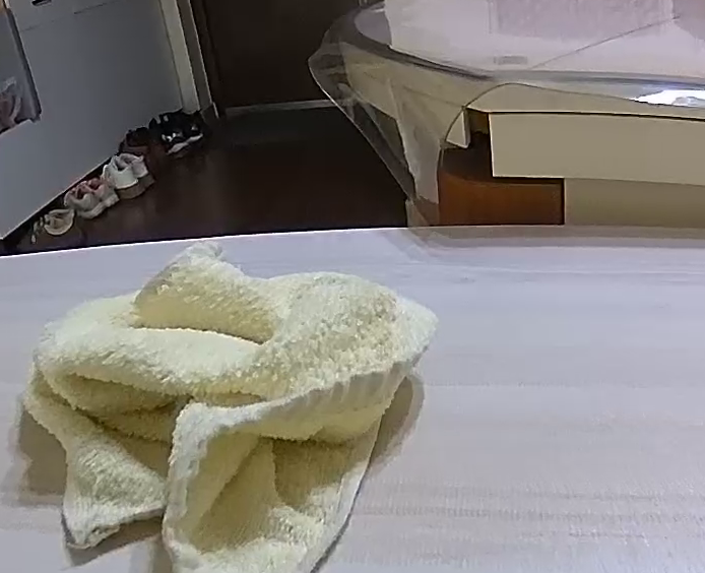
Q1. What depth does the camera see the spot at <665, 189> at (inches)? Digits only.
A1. 17.5

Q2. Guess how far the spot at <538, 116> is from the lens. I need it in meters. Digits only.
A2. 0.432

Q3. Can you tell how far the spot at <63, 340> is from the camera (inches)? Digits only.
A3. 10.6

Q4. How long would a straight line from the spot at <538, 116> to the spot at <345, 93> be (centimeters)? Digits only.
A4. 21.2

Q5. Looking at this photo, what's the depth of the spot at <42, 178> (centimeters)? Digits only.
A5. 238.9

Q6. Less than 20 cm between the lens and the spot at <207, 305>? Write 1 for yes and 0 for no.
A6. 0

